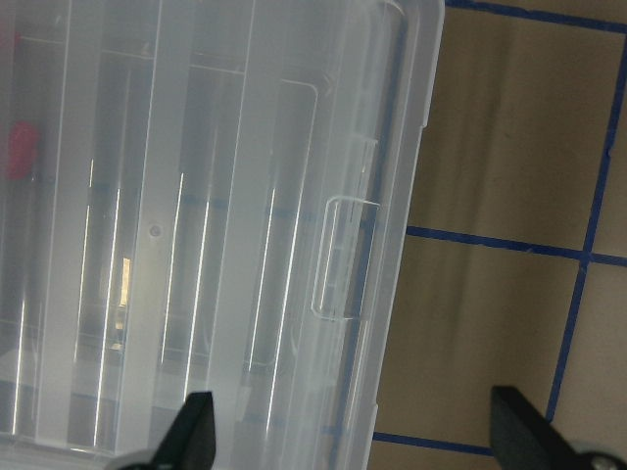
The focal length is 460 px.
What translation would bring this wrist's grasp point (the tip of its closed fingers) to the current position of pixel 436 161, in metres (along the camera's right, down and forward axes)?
(0.114, -0.135, 0.316)

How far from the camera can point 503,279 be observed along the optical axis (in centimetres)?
49.1

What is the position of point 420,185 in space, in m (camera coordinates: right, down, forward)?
(0.111, -0.052, 0.479)

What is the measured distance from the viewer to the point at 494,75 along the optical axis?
46.5cm

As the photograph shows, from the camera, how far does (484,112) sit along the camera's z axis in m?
0.470

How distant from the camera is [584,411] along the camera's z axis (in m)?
0.508

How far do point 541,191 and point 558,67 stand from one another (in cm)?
12.7

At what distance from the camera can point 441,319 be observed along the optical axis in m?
0.497

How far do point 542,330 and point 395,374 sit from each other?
167 millimetres

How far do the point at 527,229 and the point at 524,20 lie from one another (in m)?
0.214

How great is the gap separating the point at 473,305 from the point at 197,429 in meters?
0.422

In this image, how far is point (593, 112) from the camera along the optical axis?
469 millimetres

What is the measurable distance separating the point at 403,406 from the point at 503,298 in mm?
163

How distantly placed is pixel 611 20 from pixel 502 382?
0.396 meters

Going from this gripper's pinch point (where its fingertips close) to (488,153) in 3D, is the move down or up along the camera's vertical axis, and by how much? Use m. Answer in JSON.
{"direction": "up", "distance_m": 0.143}

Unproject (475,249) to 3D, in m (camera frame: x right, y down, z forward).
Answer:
(0.171, 0.015, 0.487)

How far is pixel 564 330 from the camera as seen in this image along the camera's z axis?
0.497 meters

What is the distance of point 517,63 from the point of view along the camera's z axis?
46.4 centimetres

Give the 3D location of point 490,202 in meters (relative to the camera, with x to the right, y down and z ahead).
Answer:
(0.184, -0.035, 0.481)

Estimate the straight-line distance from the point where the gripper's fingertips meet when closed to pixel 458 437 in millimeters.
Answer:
420

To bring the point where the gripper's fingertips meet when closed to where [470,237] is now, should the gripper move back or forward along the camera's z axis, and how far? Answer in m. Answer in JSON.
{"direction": "forward", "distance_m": 0.326}

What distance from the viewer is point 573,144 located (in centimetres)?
47.3
